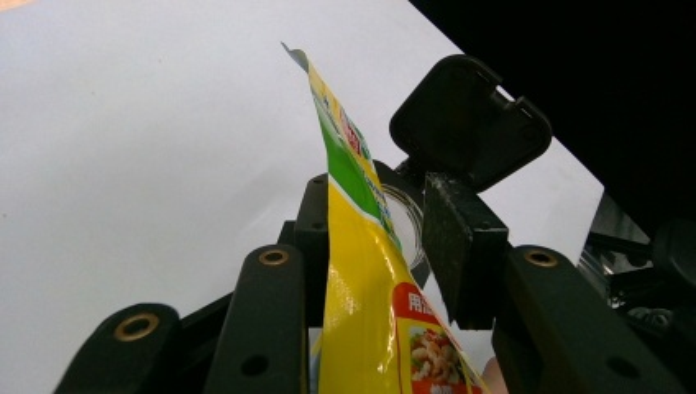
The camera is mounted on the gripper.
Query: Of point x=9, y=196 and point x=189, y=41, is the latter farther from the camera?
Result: yes
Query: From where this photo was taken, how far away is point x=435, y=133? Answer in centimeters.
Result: 20.7
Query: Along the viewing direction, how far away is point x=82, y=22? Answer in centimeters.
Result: 27.6
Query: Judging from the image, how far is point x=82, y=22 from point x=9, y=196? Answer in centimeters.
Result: 14.8
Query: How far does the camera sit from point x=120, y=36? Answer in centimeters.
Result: 28.4
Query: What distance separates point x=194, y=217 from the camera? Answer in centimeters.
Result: 25.3
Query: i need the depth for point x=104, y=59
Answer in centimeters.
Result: 27.1
